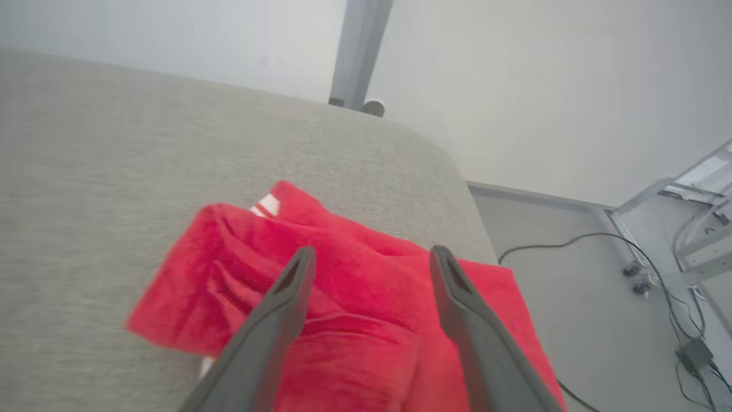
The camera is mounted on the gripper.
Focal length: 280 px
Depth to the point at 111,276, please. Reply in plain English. It's about 16.3 centimeters away.
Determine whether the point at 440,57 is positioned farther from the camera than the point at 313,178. Yes
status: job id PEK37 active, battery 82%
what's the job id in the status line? The job id is PEK37.
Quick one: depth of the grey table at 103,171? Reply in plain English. The camera is 20.4 centimeters from the grey table at 103,171.
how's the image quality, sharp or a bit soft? A bit soft and hazy
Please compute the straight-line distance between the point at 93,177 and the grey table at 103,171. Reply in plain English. I'd say 0.8 centimeters.
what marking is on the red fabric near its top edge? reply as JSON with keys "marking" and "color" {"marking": "stripes", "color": "white"}
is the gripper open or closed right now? Open
